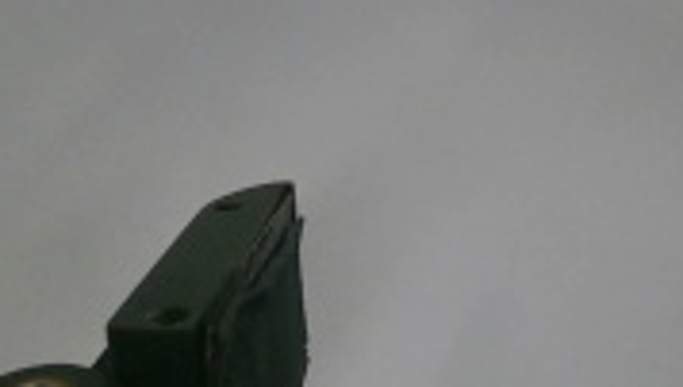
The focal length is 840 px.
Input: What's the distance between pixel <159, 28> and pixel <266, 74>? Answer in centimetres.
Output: Best guess: 3.1 cm.
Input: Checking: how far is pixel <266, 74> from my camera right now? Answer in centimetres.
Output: It's about 23.4 cm away.
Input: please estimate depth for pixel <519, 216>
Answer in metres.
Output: I'd say 0.223 m.
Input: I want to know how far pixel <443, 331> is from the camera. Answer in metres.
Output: I'd estimate 0.206 m.
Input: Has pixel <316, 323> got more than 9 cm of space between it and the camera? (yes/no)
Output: yes
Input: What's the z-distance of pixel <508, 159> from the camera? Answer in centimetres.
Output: It's 23.2 cm away.
